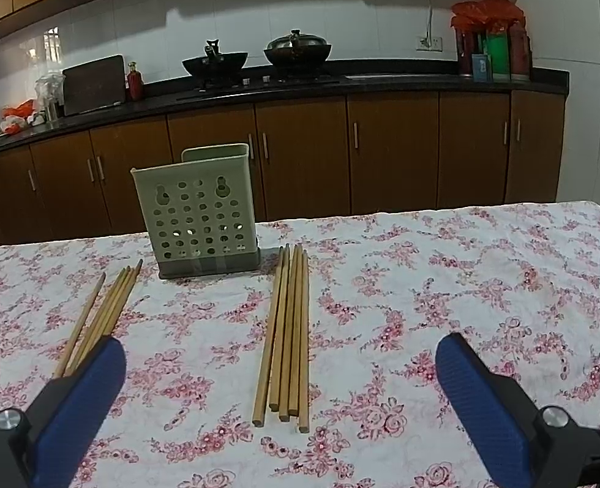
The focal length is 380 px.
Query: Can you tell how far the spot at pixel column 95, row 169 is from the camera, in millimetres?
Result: Roughly 1542 millimetres.
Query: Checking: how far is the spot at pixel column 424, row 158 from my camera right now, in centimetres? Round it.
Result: Roughly 161 centimetres from the viewpoint.
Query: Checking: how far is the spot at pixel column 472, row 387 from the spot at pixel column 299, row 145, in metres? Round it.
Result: Approximately 1.54 metres.
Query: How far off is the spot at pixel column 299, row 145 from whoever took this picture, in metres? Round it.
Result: I'd estimate 1.56 metres.
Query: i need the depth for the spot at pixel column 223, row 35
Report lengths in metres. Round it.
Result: About 1.83 metres.
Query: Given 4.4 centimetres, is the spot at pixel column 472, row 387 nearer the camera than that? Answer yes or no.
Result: No.
